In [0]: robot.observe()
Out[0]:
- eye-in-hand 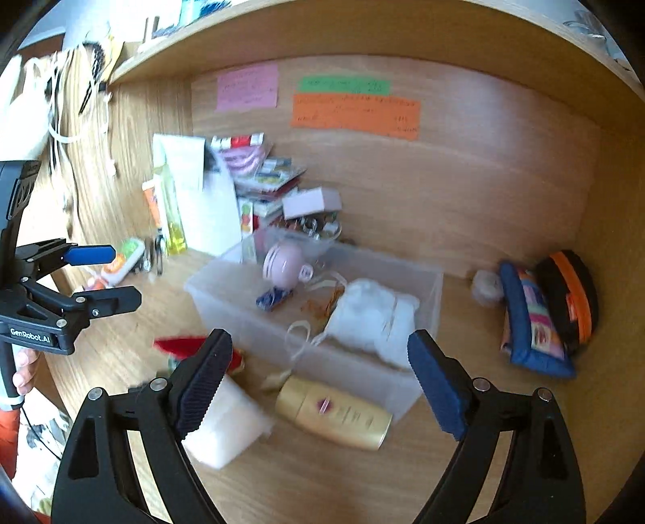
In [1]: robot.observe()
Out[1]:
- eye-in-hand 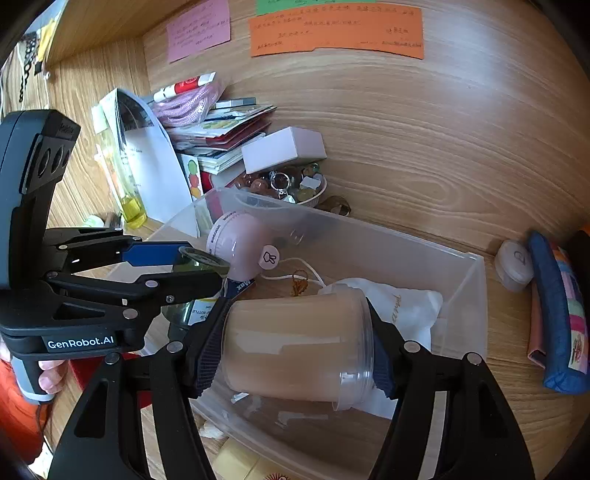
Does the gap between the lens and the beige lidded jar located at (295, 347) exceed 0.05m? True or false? true
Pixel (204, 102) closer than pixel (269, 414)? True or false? false
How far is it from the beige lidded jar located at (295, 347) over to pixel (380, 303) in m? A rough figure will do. 0.09
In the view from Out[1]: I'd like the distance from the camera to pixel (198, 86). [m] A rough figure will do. 0.21
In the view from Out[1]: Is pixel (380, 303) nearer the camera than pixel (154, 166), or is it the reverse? pixel (380, 303)
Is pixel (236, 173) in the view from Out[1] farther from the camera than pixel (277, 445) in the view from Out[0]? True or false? true
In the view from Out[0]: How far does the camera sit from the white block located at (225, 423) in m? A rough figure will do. 0.15
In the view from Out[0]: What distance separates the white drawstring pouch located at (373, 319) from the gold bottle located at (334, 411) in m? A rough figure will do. 0.10
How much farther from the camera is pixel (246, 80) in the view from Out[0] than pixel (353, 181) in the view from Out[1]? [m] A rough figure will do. 0.07
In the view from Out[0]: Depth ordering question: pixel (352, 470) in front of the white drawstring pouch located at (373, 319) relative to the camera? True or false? true
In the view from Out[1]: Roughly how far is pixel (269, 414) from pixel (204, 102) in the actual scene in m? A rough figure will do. 0.30
